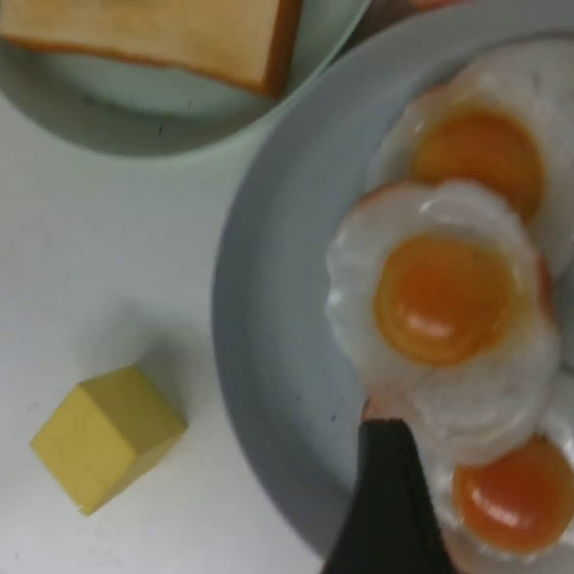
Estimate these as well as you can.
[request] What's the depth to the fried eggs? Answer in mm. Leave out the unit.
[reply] 216
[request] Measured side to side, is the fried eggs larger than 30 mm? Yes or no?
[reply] yes
